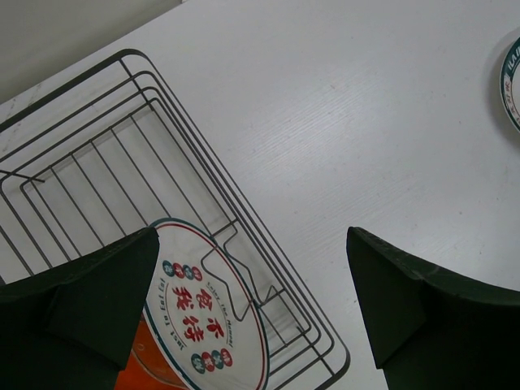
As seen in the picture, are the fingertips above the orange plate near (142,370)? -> Yes.
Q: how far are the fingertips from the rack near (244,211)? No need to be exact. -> Around 28 centimetres.
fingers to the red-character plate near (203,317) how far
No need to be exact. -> Around 21 centimetres.
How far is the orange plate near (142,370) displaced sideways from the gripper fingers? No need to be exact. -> 10 centimetres left.
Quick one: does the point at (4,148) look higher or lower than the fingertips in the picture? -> Higher.
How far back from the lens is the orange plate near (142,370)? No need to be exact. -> Around 29 centimetres.
